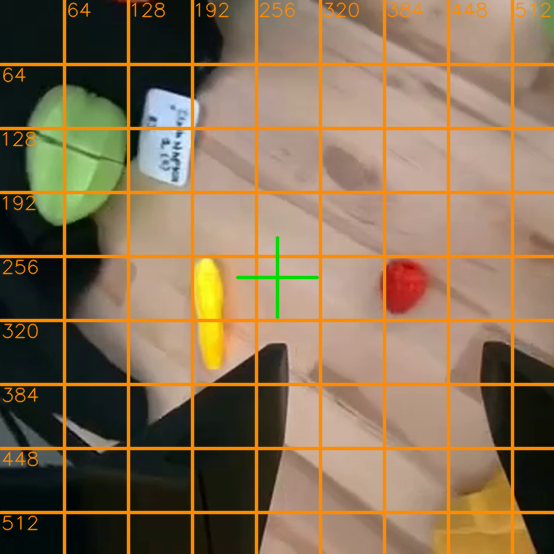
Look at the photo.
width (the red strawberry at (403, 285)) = 2.4 cm
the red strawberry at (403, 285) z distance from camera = 24.7 cm
